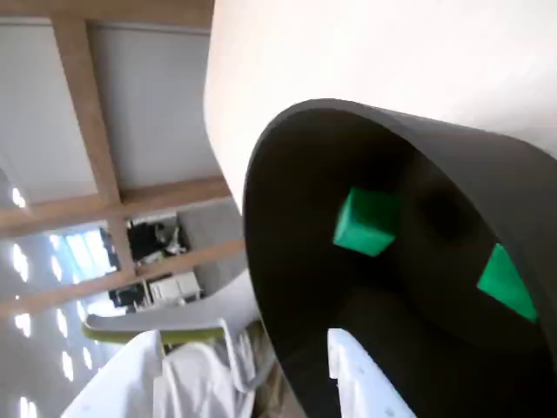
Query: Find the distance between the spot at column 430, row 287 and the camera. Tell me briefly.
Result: The depth is 172 millimetres.
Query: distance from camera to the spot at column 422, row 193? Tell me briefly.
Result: Somewhere near 164 millimetres.
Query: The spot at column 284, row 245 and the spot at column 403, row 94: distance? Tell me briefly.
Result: They're about 107 millimetres apart.
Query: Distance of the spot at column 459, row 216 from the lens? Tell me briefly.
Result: Somewhere near 151 millimetres.
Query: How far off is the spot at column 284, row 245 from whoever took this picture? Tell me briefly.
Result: Its depth is about 192 millimetres.
